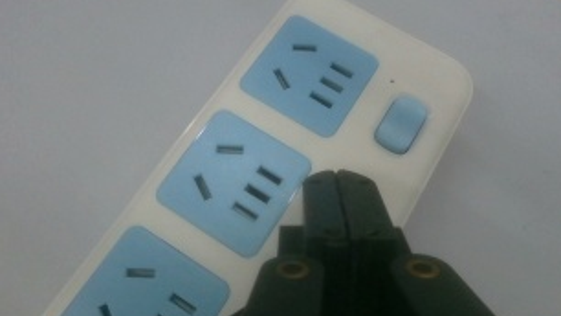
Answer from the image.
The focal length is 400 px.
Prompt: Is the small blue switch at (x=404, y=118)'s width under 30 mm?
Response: Yes.

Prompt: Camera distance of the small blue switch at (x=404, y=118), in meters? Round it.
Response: Looks like 0.13 m.

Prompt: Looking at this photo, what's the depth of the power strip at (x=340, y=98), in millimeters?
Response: The depth is 128 mm.

